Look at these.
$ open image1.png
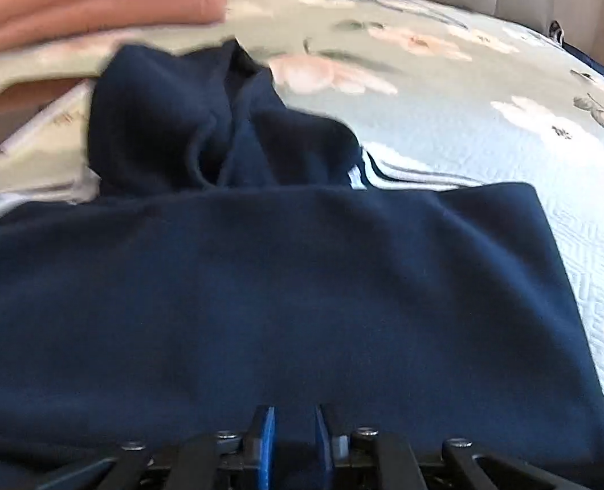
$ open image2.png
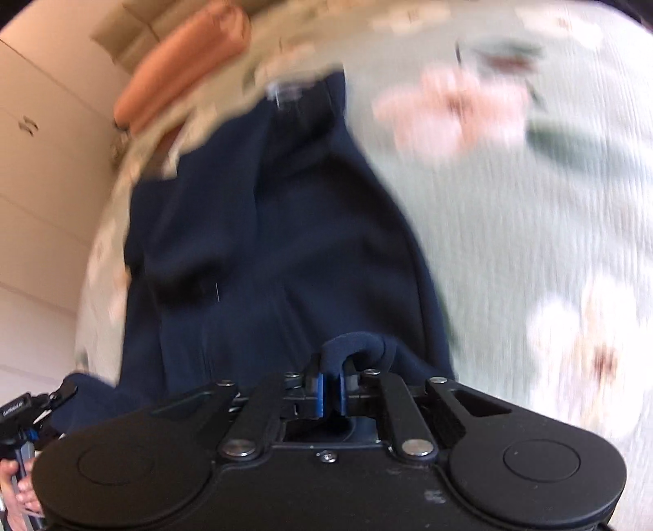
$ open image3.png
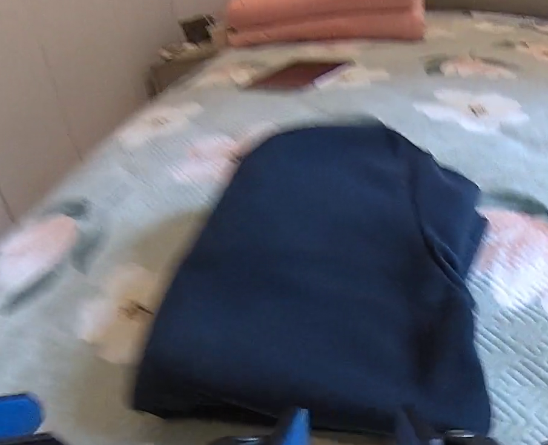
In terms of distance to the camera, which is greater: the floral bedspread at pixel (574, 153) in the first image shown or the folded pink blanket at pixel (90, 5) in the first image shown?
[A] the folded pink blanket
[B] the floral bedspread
A
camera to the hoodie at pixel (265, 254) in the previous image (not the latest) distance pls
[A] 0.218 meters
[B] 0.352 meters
B
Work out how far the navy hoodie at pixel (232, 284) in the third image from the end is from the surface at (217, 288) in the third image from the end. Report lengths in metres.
0.008 meters
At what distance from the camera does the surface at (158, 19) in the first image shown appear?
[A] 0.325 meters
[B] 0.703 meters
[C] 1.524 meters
B
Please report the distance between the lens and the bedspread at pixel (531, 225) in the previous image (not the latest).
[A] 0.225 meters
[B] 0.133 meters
A
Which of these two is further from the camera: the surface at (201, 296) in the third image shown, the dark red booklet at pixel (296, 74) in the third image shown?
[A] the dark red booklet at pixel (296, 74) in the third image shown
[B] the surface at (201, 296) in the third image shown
A
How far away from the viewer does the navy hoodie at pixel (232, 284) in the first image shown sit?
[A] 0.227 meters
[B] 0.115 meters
A
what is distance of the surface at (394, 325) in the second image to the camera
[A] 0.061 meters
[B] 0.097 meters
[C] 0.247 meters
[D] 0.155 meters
C
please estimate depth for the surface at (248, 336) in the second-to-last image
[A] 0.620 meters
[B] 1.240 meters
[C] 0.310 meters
C
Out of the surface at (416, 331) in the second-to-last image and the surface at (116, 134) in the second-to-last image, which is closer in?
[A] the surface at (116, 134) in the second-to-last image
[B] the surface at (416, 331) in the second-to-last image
B
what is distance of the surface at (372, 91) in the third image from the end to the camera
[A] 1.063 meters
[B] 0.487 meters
B
